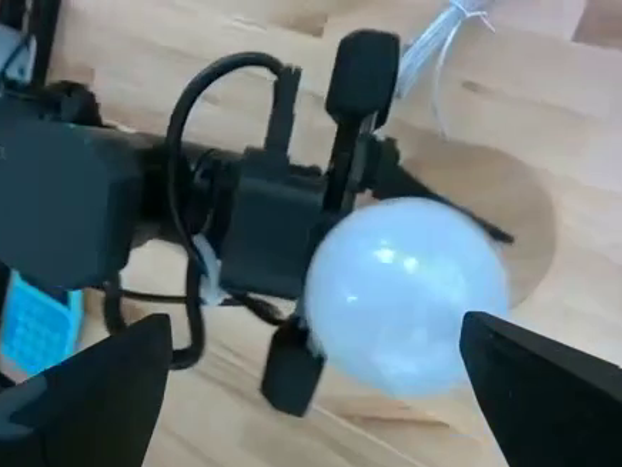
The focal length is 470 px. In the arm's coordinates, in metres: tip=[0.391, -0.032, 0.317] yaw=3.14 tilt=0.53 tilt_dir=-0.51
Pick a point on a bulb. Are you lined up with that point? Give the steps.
Bulb: pixel (405, 297)
Spot straight below the gripper: (472, 241)
Gap right in the picture ~ 0.011 m (measured in the arm's xy plane; from this camera angle, the point appears left of the landing spot)
Gap up in the picture ~ 0.006 m (measured in the arm's xy plane; from this camera angle, the point appears below the landing spot)
Picture right, in the arm's axes = (cos(yaw), sin(yaw)) = (cos(3.14), sin(3.14)) = (-1.000, 0.002)
Picture up, in the arm's axes = (-sin(yaw), cos(yaw)) = (-0.002, -1.000)
Move = gap right * picture right + gap up * picture up = 0.011 * (-1.000, 0.002) + 0.006 * (-0.002, -1.000) = (-0.011, -0.006) m
Target = tip + move = (0.391, -0.032) + (-0.011, -0.006) = (0.380, -0.038) m
Length of the move = sqrt((-0.011)**2 + (-0.006)**2) = 0.013 m
Lined up (within 0.02 m)? 0.013 < 0.02, so yes
